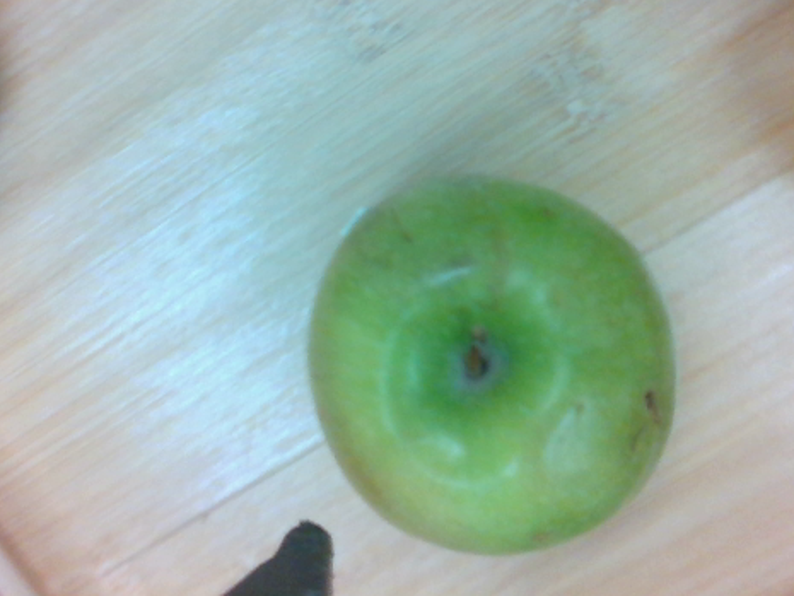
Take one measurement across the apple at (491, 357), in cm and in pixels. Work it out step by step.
Physical size ≈ 5.8 cm
Endpoints: (491, 180), (491, 552)
Size in pixels = 552 - 180 = 372 px
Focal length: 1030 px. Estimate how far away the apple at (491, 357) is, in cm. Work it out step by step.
Depth = focal length × physical size / size in pixels = 1030 × 5.8 / 372 = 16.1 cm
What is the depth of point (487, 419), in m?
0.15
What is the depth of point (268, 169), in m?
0.20
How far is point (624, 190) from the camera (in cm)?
19.5
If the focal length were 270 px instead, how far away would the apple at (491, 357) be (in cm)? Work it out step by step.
Depth = focal length × physical size / size in pixels = 270 × 5.8 / 372 = 4.2 cm
